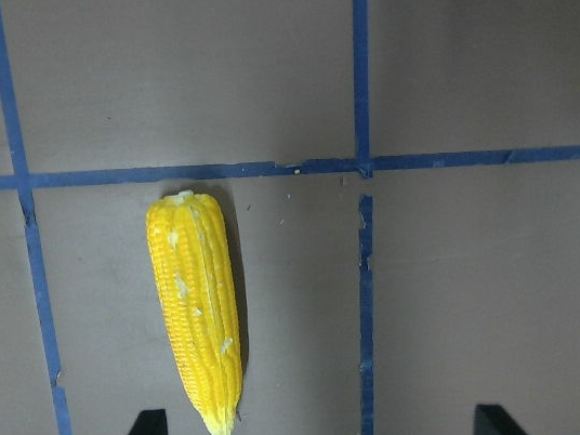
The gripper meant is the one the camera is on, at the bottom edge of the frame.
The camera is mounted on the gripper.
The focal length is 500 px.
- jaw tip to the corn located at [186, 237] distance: 6.9 inches
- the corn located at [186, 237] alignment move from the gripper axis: left 2.7 inches and up 1.7 inches
